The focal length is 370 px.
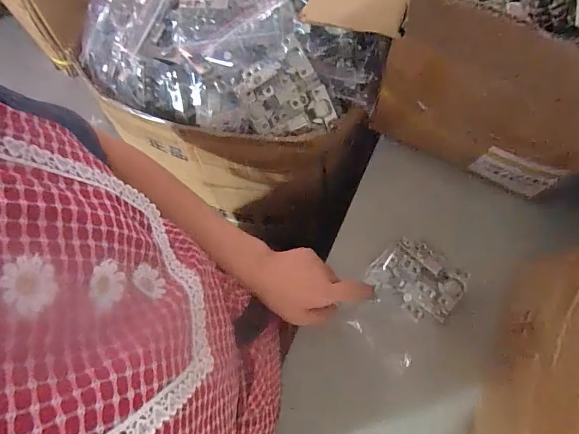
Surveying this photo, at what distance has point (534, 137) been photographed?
0.425 metres

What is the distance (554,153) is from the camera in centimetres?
43.3

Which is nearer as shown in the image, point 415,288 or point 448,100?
point 448,100

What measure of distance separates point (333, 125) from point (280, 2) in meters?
0.178

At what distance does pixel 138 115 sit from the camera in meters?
0.521

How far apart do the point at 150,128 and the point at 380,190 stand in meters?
0.360

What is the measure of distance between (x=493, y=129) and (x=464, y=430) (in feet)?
1.195

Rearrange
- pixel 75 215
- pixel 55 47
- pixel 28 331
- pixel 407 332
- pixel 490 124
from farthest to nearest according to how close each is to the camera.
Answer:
pixel 55 47
pixel 407 332
pixel 490 124
pixel 75 215
pixel 28 331

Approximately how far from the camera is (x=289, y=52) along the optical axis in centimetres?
50.8

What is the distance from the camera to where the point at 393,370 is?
1.541ft

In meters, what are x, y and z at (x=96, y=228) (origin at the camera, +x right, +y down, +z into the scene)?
(-0.119, 0.007, 0.230)

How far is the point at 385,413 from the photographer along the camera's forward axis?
45.8 centimetres

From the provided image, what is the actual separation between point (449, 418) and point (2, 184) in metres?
0.504

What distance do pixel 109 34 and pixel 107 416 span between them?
556 mm

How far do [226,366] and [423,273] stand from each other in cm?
31.9

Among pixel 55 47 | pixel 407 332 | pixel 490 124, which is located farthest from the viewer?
pixel 55 47

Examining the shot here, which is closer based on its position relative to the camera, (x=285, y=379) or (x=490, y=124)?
(x=490, y=124)

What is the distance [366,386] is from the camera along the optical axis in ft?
1.551

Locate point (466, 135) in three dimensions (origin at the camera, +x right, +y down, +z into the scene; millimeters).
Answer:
(225, -103, 476)

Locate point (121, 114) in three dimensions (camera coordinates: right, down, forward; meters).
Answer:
(-0.245, -0.150, 0.545)

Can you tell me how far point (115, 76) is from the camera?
0.548 m

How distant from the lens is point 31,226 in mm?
202

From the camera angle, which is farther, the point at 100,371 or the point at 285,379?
the point at 285,379
